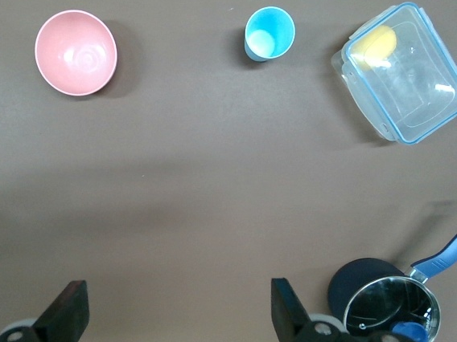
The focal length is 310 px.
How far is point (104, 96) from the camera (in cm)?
56.5
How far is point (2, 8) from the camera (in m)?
0.540
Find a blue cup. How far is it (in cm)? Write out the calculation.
Position in the image: (269, 32)
Edge pixels: (269, 6), (269, 59)
Size in the image = 59 − 6 = 53 px
Physical size ≈ 8.6 cm
Depth = focal length × physical size / size in the image = 310 × 8.6 / 53 = 50.3 cm
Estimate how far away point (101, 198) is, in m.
0.593
